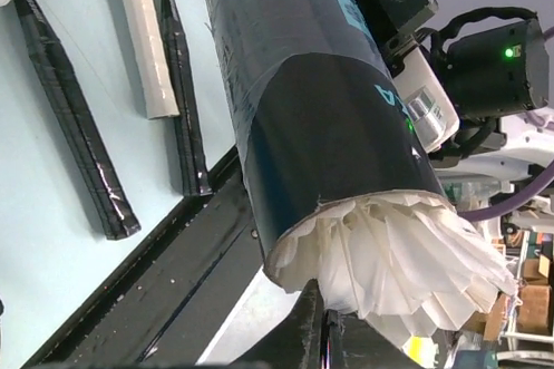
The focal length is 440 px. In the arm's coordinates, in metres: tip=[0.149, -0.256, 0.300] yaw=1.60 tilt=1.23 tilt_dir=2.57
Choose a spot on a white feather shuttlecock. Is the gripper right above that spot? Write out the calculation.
White feather shuttlecock: at (392, 258)
Going straight down, the gripper lands at: (326, 288)
Error right in the picture ~ -0.003 m
Error up in the picture ~ 0.011 m
Picture right, in the arm's axes = (cos(yaw), sin(yaw)) = (cos(1.60), sin(1.60)) = (-0.029, 1.000)
Picture up, in the arm's axes = (-sin(yaw), cos(yaw)) = (-1.000, -0.029)
Move = error right * picture right + error up * picture up = -0.003 * (-0.029, 1.000) + 0.011 * (-1.000, -0.029) = (-0.011, -0.003) m
New position = tip + move = (0.149, -0.256) + (-0.011, -0.003) = (0.138, -0.259) m
Length of the move = sqrt((-0.011)**2 + (-0.003)**2) = 0.011 m
Lined up (within 0.02 m)? 0.011 < 0.02, so yes
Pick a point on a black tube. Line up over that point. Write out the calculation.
Black tube: at (46, 51)
Going straight down, the gripper lands at: (326, 288)
Error right in the picture ~ 0.036 m, after correcting for the viewing angle (in raw pixels, the point is left of the landing spot)
Error up in the picture ~ 0.161 m
Picture right, in the arm's axes = (cos(yaw), sin(yaw)) = (cos(1.60), sin(1.60)) = (-0.029, 1.000)
Picture up, in the arm's axes = (-sin(yaw), cos(yaw)) = (-1.000, -0.029)
Move = error right * picture right + error up * picture up = 0.036 * (-0.029, 1.000) + 0.161 * (-1.000, -0.029) = (-0.162, 0.031) m
New position = tip + move = (0.149, -0.256) + (-0.162, 0.031) = (-0.013, -0.225) m
Length of the move = sqrt((-0.162)**2 + 0.031**2) = 0.165 m
Already lined up (within 0.02 m)? 0.165 >= 0.02, so no
